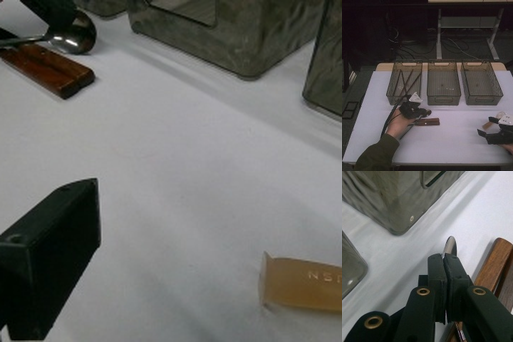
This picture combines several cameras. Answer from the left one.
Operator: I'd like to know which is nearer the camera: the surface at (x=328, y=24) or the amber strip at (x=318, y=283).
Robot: amber strip at (x=318, y=283)
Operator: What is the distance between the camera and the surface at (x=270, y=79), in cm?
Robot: 22.7
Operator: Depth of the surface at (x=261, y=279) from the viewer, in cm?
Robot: 12.7
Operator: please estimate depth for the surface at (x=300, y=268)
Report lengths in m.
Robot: 0.117
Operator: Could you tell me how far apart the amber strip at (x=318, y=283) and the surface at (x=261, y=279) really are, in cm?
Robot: 2.3
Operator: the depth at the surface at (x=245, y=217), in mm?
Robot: 153
